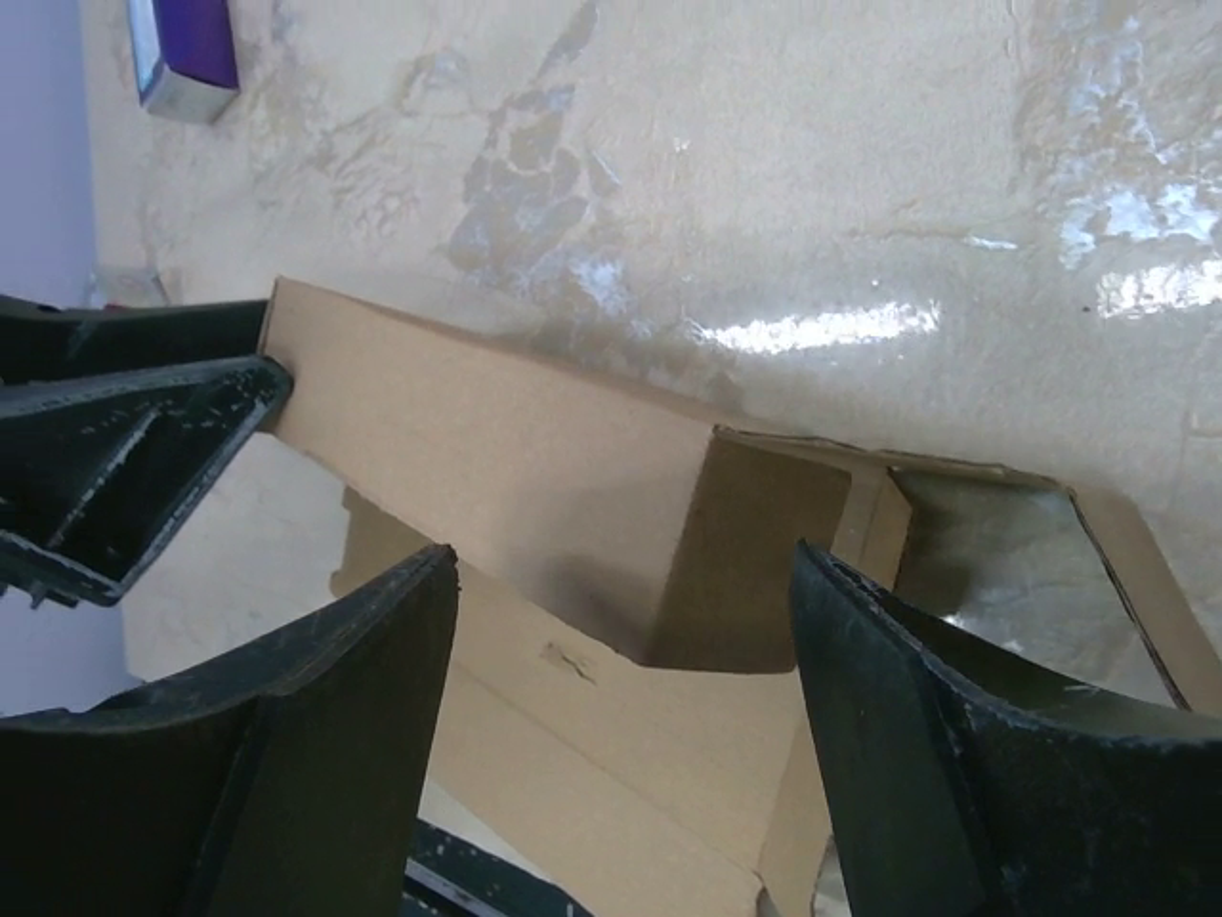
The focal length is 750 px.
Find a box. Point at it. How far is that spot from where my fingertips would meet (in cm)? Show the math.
Where the fingertips would meet: at (619, 561), depth ≈ 14.9 cm
Box: at (184, 56), depth ≈ 42.4 cm
Ahead = object depth - fingertip depth = 42.4 - 14.9 = 27.5 cm
Right of the fingertips ≈ -25.1 cm
Down from the fingertips ≈ -25.4 cm
Distance = √(ahead² + right² + down²) = √(27.5² + (-25.1)² + (-25.4)²) = 45.1 cm
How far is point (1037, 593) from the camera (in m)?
0.184
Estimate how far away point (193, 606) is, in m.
0.536
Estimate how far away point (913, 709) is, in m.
0.084
